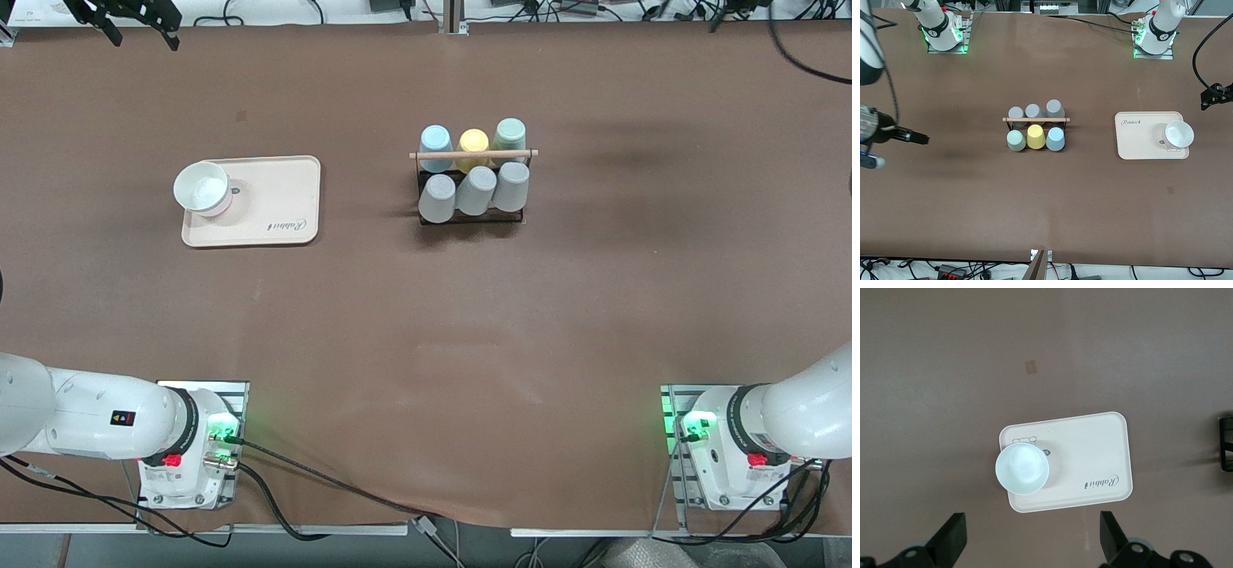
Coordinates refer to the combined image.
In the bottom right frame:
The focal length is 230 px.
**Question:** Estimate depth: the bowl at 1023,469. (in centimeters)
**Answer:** 53.8 centimeters

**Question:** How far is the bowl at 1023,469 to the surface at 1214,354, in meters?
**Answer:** 0.519 meters

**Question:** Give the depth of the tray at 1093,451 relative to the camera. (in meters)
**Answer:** 0.546 meters

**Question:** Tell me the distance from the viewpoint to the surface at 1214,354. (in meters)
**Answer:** 0.519 meters

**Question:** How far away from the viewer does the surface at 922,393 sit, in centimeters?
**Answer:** 54.0 centimeters

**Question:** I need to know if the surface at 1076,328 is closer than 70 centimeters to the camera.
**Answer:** yes

